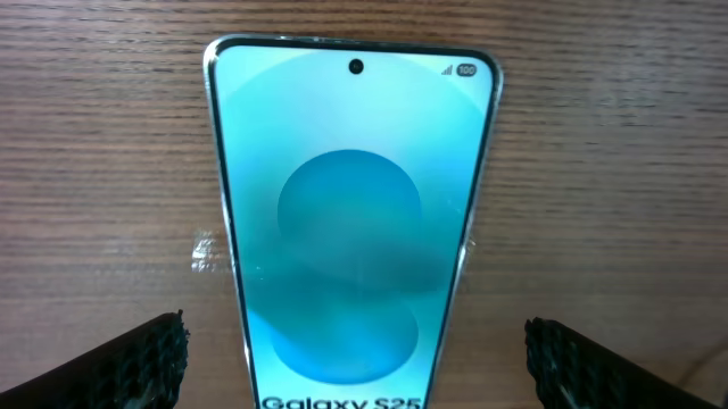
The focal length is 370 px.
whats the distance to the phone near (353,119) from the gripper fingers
0.056 meters
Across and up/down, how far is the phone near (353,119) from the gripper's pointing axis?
left 0.002 meters, up 0.051 meters
